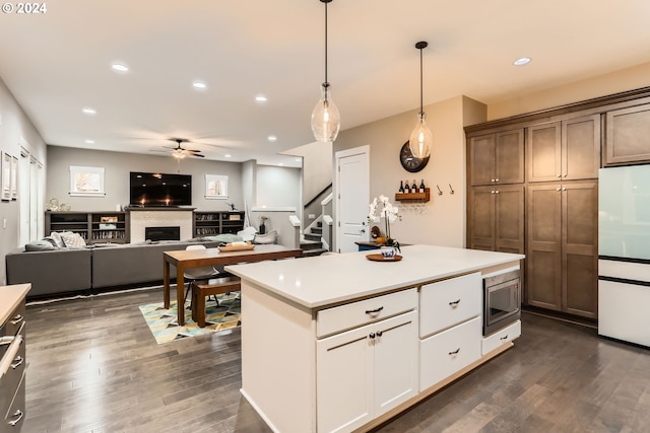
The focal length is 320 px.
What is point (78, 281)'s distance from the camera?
4547mm

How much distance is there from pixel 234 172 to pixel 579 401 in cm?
993

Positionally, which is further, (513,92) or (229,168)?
(229,168)

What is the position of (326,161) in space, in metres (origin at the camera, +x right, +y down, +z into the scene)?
(0.05, -1.65, 9.54)

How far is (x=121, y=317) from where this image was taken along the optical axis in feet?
12.3

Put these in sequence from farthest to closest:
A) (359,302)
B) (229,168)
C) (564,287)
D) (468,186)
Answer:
(229,168) > (468,186) > (564,287) > (359,302)

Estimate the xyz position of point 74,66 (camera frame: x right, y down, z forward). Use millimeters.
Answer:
(-2652, -1592, 3357)

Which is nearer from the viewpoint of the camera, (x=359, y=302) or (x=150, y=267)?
(x=359, y=302)

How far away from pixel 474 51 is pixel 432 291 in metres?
2.45

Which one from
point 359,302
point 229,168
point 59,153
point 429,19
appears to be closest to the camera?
point 359,302

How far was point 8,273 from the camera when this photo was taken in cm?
405

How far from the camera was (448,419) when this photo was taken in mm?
1952

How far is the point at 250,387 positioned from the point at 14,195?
15.3 ft

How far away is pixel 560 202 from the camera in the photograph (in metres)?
3.62

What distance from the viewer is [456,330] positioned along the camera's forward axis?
2.26m

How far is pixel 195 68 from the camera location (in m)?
3.42

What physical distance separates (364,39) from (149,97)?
312 cm

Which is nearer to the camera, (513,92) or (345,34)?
(345,34)

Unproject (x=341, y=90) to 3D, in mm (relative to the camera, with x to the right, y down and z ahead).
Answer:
(214, -1605, 4039)

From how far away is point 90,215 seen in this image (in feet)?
26.6

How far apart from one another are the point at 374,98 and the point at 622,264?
328 cm

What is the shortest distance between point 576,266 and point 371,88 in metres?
3.12

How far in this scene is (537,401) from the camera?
2.15 m
